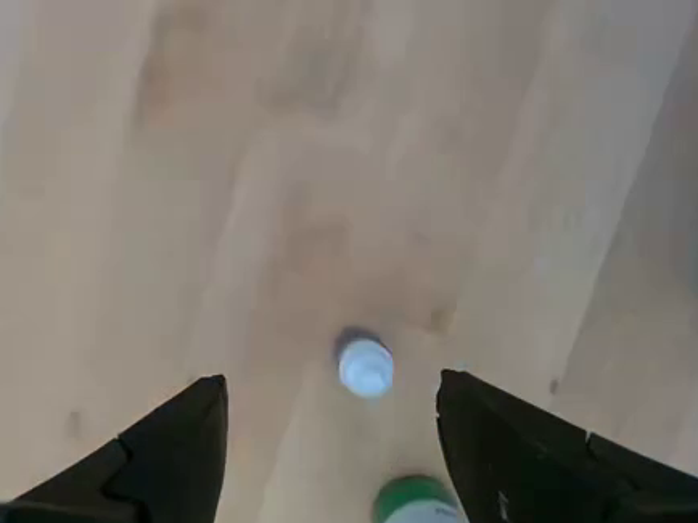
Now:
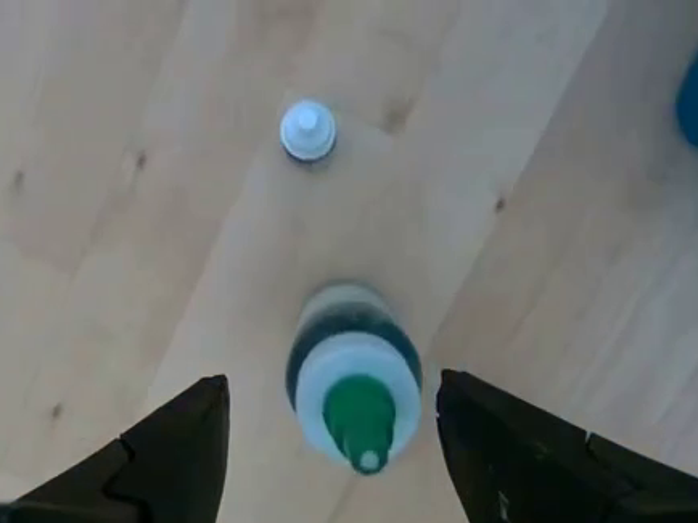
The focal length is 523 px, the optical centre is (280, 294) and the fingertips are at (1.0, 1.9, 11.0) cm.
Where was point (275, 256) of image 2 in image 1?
[339, 464]
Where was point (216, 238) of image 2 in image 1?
[277, 457]
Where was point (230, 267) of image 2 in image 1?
[296, 481]
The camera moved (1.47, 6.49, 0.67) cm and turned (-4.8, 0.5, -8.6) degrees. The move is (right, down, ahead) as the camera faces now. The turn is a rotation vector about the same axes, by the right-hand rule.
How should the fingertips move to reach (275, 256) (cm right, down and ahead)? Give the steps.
Match in image 1: (339, 464)
Lens distortion: small
Corrected for the turn = (339, 464) rotated by (4.8, -0.5, 8.6) degrees = (311, 423)
Shift in y = 423 − 256 = 167 px
Pixels from centre = 423 − 294 = 129 px
Depth = (focal length × move down − pixels from centre × move ahead) / shift = (523 × 6.49 − 129 × 0.67) / 167 = (3394.27 − 86.43) / 167 = 3307.84 / 167 = 19.8 cm
Right of the camera = (x − centre x) × depth / focal length = (275 − 280) × 19.8 / 523 = -0.2 cm
Down from the camera = (y − centre y) × depth / focal length = (256 − 294) × 19.8 / 523 = -1.4 cm
Offset = (right, down, depth) − fingertips = (-0.2, -1.4, 19.8) − (1.0, 1.9, 11.0) = (-1.2, -3.3, 8.8) cm
Would the fingertips close on that exact spot? no
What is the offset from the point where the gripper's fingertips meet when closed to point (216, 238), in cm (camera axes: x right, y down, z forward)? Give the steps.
Match in image 1: (277, 457)
Lens distortion: small
Corrected for the turn = (277, 457) rotated by (4.8, -0.5, 8.6) degrees = (252, 408)
Shift in y = 408 − 238 = 170 px
Pixels from centre = 408 − 294 = 114 px
Depth = (focal length × move down − pixels from centre × move ahead) / shift = (523 × 6.49 − 114 × 0.67) / 170 = (3394.27 − 76.38) / 170 = 3317.89 / 170 = 19.5 cm
Right of the camera = (x − centre x) × depth / focal length = (216 − 280) × 19.5 / 523 = -2.4 cm
Down from the camera = (y − centre y) × depth / focal length = (238 − 294) × 19.5 / 523 = -2.1 cm
Offset = (right, down, depth) − fingertips = (-2.4, -2.1, 19.5) − (1.0, 1.9, 11.0) = (-3.4, -4.0, 8.5) cm
Would the fingertips close on that exact spot? no
